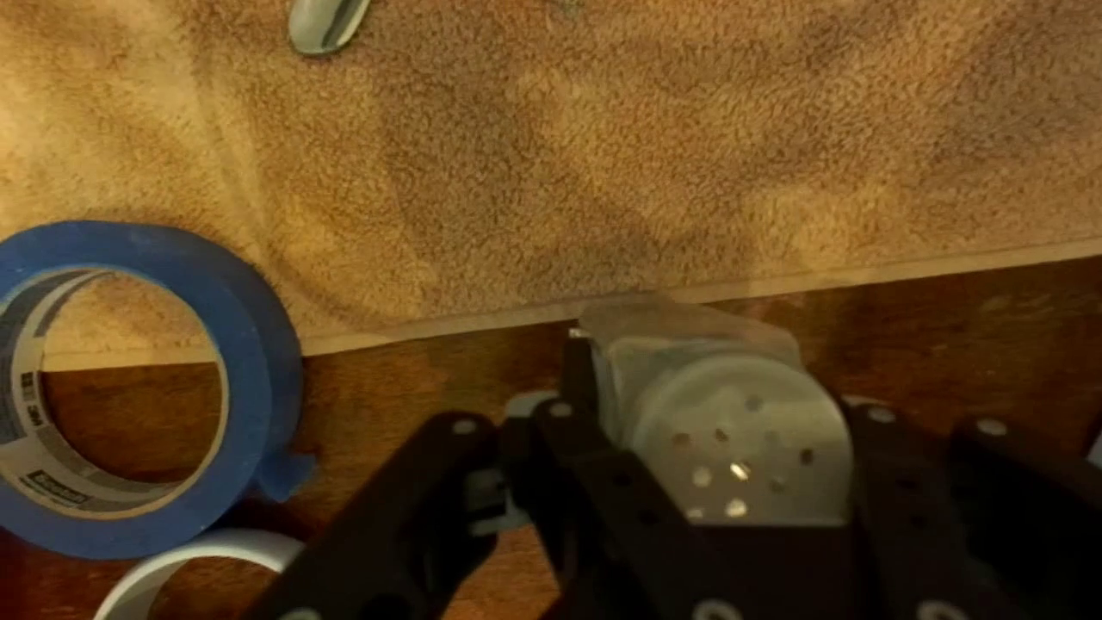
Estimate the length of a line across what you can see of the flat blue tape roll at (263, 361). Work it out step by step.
Real size: about 10.3 cm
Edges: (157, 226), (157, 553)
Size in the image = 553 - 226 = 327 px
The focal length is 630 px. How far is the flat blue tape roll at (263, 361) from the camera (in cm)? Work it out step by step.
Depth = focal length * real size / size in the image = 630 * 10.3 / 327 = 19.8 cm
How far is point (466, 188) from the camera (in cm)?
21.7
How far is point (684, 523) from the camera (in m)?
0.087
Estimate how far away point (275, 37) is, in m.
0.216
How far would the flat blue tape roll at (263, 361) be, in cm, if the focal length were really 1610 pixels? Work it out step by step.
Depth = focal length * real size / size in the image = 1610 * 10.3 / 327 = 50.7 cm
